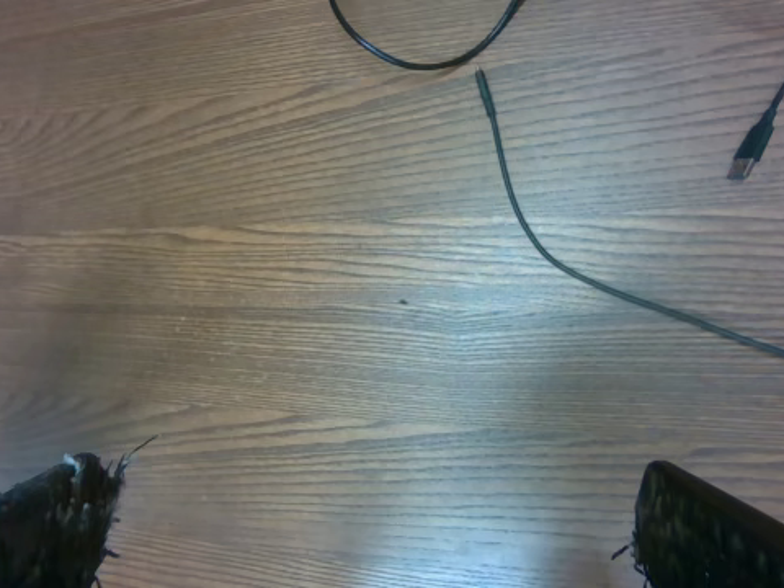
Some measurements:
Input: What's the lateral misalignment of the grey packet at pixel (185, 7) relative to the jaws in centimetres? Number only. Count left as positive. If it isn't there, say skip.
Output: skip
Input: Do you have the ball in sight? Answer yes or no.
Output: No
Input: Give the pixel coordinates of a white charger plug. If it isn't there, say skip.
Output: skip
